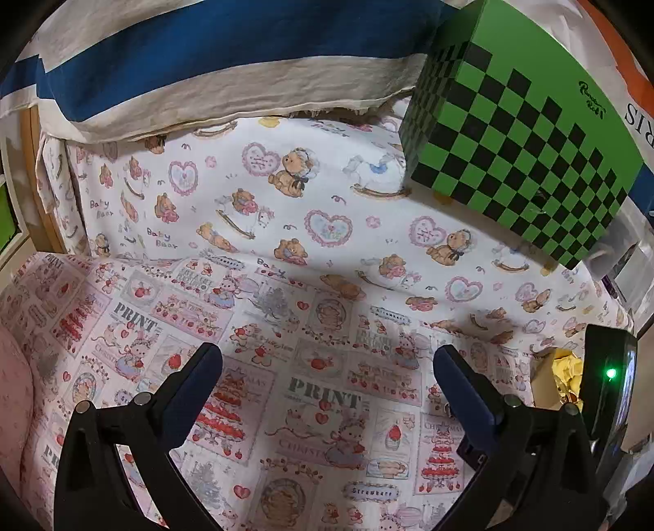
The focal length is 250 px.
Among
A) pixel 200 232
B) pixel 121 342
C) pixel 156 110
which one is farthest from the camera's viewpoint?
pixel 200 232

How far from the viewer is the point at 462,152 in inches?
4.37

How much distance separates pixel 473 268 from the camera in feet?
0.604

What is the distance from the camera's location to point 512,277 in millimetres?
179

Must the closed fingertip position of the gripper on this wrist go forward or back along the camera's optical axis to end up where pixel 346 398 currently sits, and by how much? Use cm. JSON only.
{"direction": "forward", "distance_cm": 3.8}

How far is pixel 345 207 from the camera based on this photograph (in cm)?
17.3

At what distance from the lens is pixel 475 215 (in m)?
0.154

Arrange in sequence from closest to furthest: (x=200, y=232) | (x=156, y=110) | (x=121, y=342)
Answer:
(x=156, y=110)
(x=121, y=342)
(x=200, y=232)

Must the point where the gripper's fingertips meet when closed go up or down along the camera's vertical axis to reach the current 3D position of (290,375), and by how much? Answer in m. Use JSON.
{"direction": "down", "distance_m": 0.041}

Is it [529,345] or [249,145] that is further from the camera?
[529,345]

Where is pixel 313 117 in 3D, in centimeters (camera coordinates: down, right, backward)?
(-11.6, -0.9, -16.3)

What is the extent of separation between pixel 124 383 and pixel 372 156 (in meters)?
0.243

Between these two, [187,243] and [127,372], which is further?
[187,243]

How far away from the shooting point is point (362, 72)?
13.5cm

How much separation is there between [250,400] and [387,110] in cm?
27.9

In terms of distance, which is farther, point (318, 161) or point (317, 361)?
point (317, 361)

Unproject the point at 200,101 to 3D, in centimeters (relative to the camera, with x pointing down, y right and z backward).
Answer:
(-11.6, -8.4, -12.5)

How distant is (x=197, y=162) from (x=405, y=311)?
23.4 centimetres

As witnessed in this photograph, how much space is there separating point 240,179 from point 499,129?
17.7 cm

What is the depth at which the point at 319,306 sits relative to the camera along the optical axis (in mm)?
228

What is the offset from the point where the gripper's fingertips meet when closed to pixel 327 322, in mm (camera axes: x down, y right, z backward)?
(9, 2, -87)

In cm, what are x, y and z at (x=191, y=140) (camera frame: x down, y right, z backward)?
(-10.2, -10.3, -15.5)

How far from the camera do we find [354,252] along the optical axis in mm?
198

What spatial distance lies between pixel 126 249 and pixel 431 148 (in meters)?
0.373

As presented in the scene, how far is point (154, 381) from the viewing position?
140 mm

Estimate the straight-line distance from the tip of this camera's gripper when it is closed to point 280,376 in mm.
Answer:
64

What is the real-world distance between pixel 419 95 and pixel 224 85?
14.9 cm
